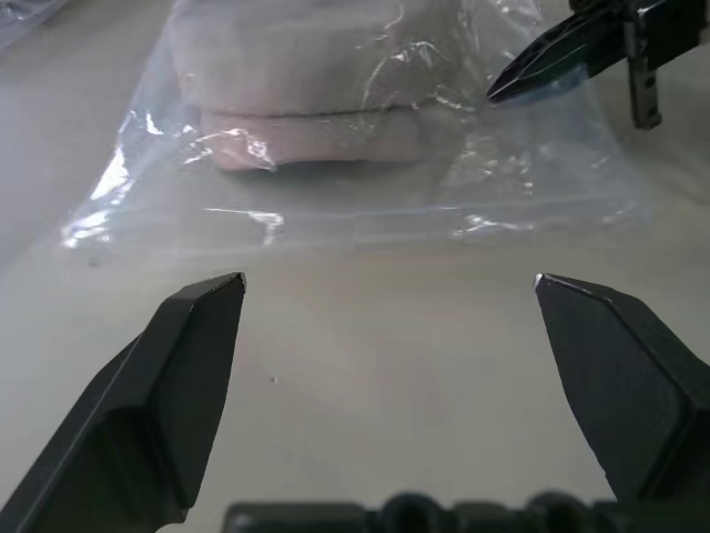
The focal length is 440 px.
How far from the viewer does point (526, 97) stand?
26.3 cm

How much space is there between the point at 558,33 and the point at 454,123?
0.238 feet

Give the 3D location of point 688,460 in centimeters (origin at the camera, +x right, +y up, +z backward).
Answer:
(4.6, -2.6, -5.9)

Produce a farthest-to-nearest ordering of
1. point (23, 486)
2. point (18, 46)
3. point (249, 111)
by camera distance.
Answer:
point (18, 46), point (249, 111), point (23, 486)

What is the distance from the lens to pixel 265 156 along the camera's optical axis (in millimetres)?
222

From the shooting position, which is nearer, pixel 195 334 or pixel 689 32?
pixel 195 334

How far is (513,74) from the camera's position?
24.4 centimetres

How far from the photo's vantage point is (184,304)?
75mm

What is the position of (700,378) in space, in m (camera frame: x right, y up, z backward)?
(0.049, -0.015, -0.060)

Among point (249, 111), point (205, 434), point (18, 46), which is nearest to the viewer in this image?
point (205, 434)

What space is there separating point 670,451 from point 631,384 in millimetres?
10

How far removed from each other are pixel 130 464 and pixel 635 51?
28.2 centimetres

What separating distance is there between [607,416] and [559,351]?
19 millimetres

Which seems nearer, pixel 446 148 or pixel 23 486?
pixel 23 486

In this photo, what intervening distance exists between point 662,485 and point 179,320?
7.7cm

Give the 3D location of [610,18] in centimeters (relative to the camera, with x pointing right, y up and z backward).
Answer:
(13.7, 13.3, -22.8)

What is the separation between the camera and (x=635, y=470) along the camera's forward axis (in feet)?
0.220

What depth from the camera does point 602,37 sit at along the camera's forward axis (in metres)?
0.233

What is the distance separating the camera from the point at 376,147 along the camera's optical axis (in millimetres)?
230

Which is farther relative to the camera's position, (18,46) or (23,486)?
(18,46)

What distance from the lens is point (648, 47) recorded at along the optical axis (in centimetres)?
22.3

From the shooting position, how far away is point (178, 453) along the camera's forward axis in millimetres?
65

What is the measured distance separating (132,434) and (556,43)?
268 mm
